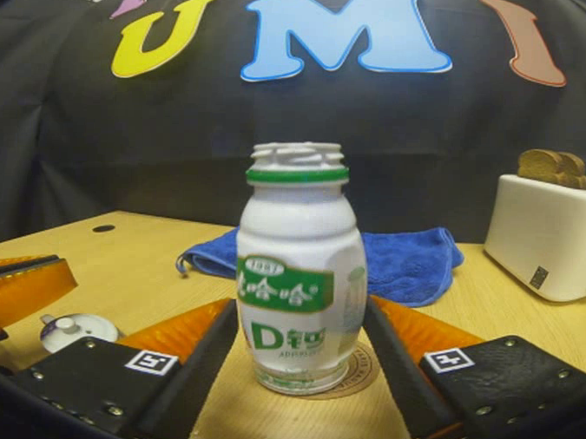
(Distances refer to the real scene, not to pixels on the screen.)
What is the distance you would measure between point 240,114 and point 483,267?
51.1cm

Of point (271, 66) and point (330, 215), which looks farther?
point (271, 66)

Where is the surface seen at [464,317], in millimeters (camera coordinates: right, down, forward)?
(192, 123, 219)

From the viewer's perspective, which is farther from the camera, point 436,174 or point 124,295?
point 436,174

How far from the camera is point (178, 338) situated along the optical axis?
0.10 meters

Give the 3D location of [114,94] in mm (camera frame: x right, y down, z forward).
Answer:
(-428, -345, 440)

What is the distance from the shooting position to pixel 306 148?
102mm

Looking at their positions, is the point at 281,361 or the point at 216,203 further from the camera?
the point at 216,203

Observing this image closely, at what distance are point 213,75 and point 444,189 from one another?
0.48 m

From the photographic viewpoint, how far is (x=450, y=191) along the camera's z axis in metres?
0.38

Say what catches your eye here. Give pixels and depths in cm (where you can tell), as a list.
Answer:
- water bottle [299,275]
- fuzzy blue towel [411,265]
- flat round coaster [361,370]: 16.0 cm
- boxy white toaster [559,234]

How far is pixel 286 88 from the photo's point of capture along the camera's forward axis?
387 millimetres

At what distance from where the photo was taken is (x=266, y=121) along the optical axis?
1.386 ft

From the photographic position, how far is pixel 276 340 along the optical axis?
4.51 inches

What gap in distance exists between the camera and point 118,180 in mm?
551

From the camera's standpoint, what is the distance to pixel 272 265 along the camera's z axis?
0.339ft

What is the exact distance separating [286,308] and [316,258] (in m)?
0.03

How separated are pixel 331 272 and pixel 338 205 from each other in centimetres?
3.2
